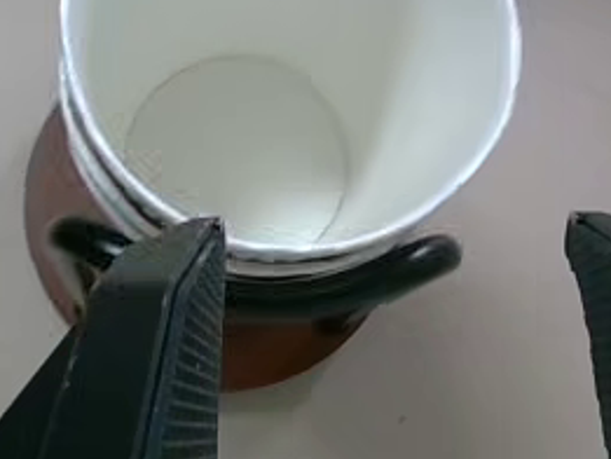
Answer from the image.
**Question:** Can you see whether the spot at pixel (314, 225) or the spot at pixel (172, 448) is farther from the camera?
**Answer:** the spot at pixel (314, 225)

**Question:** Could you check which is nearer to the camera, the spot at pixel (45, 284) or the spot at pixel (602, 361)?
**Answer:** the spot at pixel (602, 361)

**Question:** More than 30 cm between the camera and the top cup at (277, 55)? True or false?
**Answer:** false

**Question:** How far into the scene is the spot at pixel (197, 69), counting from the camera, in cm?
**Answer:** 25.1 cm

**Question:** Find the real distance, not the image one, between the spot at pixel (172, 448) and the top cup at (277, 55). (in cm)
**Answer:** 19.3 cm

